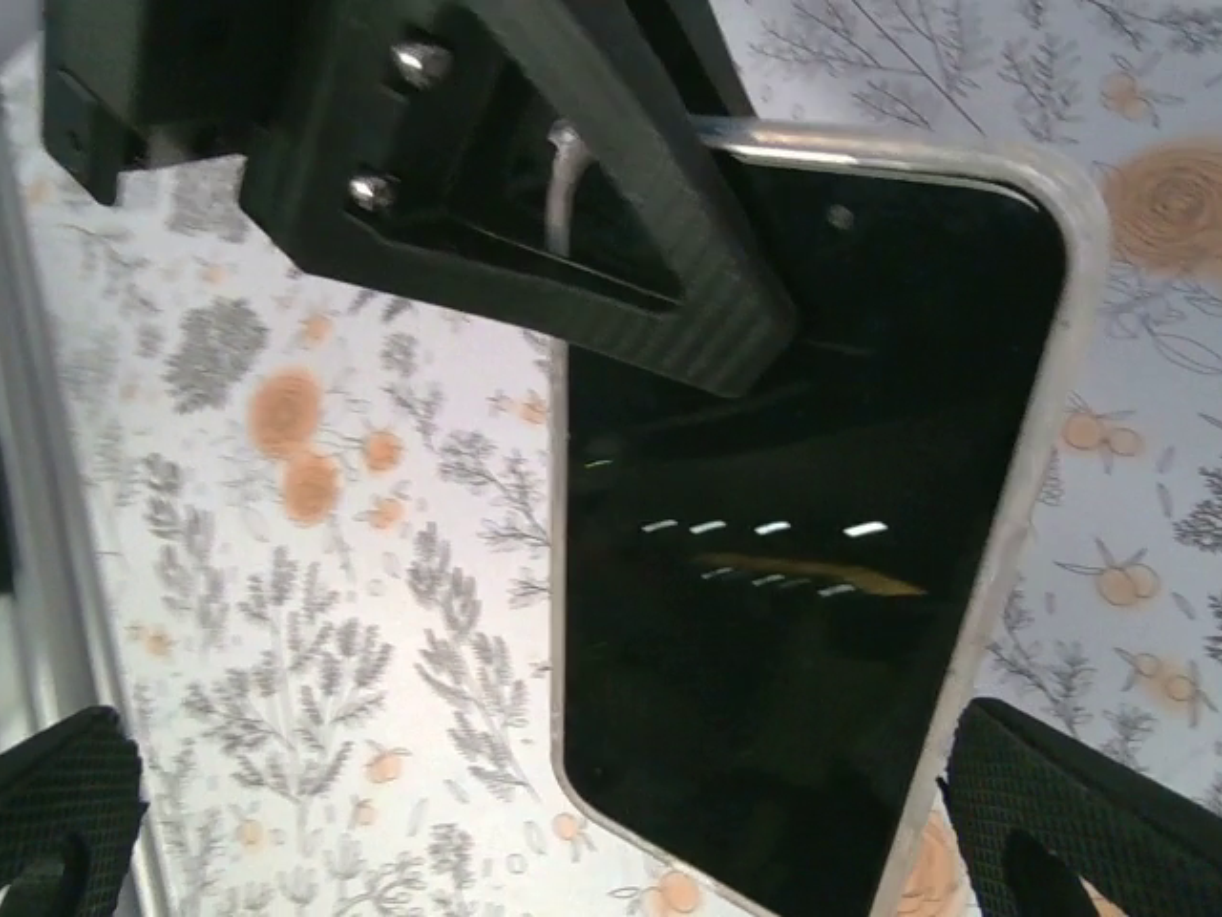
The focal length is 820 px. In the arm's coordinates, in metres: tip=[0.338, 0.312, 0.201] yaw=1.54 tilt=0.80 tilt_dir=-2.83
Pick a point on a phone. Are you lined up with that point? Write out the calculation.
Phone: at (791, 516)
Spot straight below the gripper: (677, 741)
Gap right in the picture: about 0.028 m
Gap up in the picture: about 0.034 m
Picture right, in the arm's axes = (cos(yaw), sin(yaw)) = (cos(1.54), sin(1.54)) = (0.031, 1.000)
Picture up, in the arm's axes = (-sin(yaw), cos(yaw)) = (-1.000, 0.031)
Move = gap right * picture right + gap up * picture up = 0.028 * (0.031, 1.000) + 0.034 * (-1.000, 0.031) = (-0.033, 0.029) m
Goal = tip + move = (0.338, 0.312) + (-0.033, 0.029) = (0.305, 0.341) m
Length of the move = sqrt((-0.033)^2 + 0.029^2) = 0.044 m
Lined up (within 0.02 m)? 0.044 >= 0.02, so no
